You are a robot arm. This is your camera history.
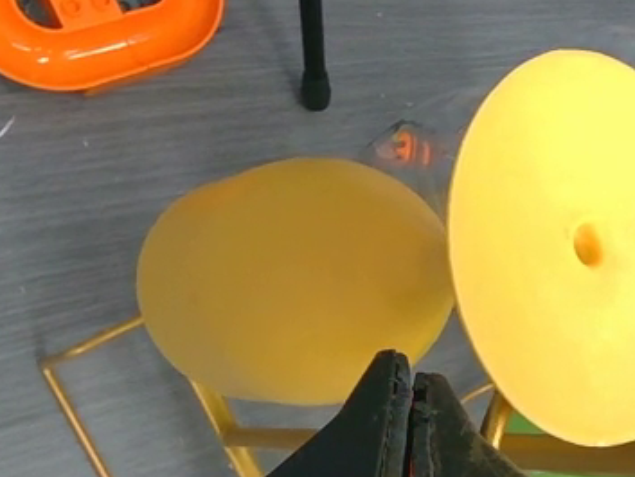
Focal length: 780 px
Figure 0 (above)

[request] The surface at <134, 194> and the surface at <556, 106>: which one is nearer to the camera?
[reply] The surface at <556, 106>.
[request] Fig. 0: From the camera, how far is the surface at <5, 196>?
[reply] About 0.426 metres.
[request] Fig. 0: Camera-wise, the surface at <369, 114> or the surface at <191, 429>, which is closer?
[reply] The surface at <191, 429>.
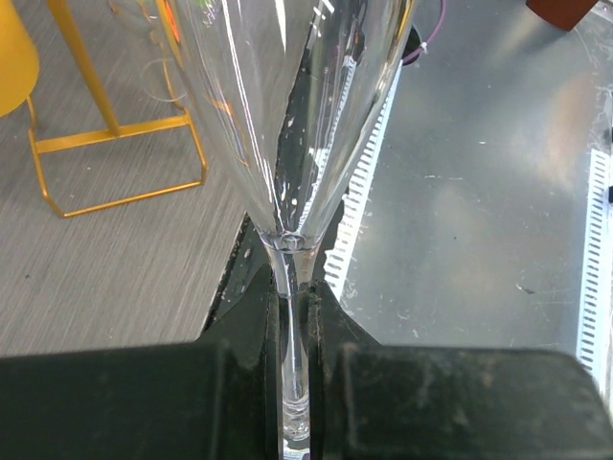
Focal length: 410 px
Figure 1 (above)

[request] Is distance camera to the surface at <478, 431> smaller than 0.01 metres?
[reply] No.
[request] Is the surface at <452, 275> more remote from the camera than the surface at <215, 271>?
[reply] Yes.
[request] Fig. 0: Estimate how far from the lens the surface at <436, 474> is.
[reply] About 0.087 metres.
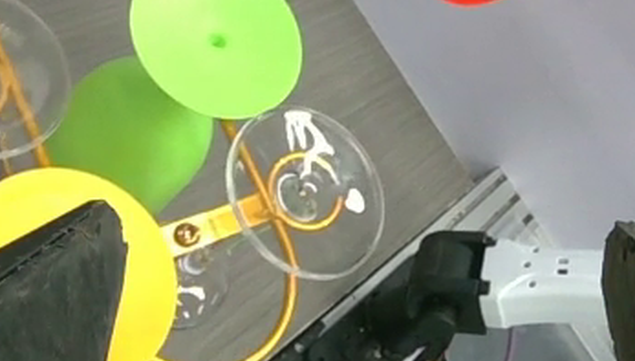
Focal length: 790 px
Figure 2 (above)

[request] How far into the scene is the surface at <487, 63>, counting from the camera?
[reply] About 0.937 metres.
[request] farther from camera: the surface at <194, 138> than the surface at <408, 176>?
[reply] No.
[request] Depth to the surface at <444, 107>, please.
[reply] About 1.001 metres.
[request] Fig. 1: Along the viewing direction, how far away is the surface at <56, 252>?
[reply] About 0.413 metres.
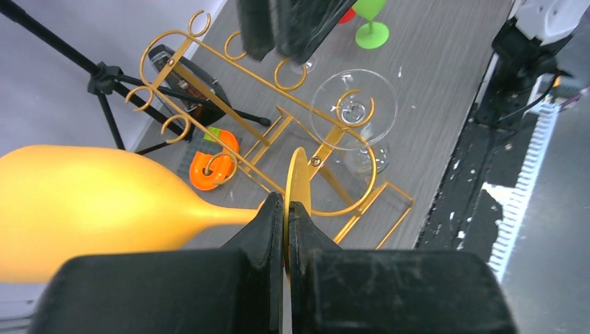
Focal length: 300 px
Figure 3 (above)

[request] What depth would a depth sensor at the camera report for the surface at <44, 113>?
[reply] About 0.609 metres.
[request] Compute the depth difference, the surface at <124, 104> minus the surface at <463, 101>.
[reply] About 0.166 metres.
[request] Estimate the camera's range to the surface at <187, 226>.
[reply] About 0.160 metres.
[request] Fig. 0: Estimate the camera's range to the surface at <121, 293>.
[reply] About 0.441 metres.
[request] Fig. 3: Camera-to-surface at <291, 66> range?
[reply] About 0.723 metres.
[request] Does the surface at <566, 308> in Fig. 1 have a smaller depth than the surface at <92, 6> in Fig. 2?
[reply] Yes.
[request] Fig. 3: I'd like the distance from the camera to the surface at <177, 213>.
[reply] About 0.158 metres.
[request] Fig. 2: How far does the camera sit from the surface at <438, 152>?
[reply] About 0.937 metres.
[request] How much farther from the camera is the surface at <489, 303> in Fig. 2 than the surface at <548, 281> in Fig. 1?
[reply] 0.086 metres.
